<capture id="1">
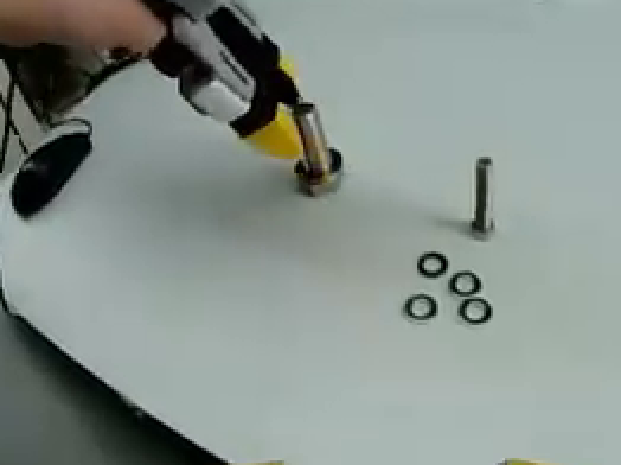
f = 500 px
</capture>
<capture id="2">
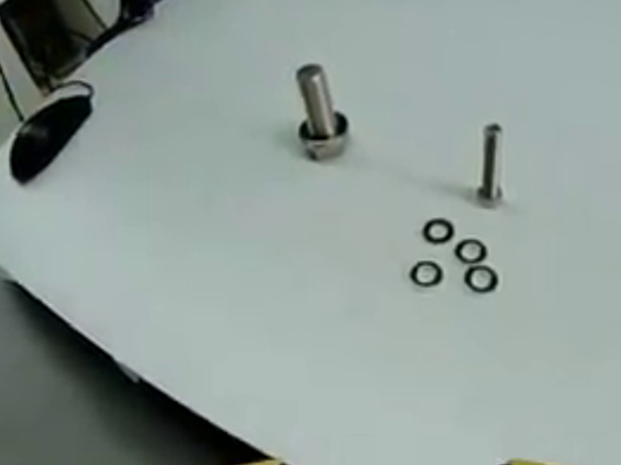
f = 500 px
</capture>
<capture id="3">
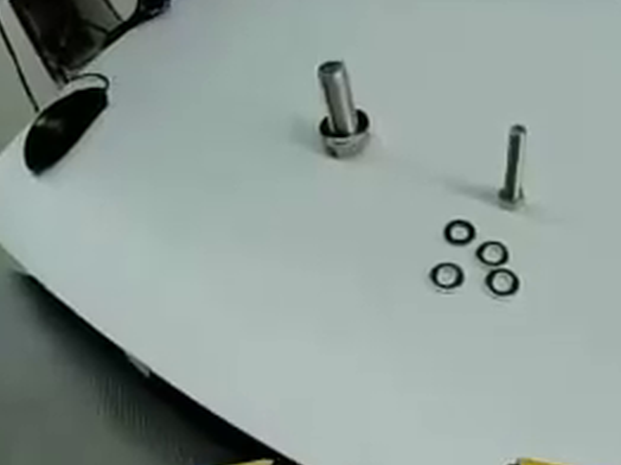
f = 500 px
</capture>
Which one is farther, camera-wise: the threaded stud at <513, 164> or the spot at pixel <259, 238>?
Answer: the spot at pixel <259, 238>
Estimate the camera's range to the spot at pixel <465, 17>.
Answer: around 17.3in
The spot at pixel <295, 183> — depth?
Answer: around 13.7in
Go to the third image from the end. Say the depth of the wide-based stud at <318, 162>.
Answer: around 13.8in
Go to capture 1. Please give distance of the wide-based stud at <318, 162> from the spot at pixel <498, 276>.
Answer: around 5.8in
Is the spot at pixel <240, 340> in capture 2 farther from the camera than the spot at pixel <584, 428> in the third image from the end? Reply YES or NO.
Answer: YES
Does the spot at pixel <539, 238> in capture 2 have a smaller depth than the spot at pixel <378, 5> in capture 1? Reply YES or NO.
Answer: YES
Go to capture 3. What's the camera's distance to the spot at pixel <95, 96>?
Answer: around 19.0in
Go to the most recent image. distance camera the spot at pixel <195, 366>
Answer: around 11.0in
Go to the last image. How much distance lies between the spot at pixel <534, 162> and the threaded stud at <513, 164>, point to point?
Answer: around 2.1in
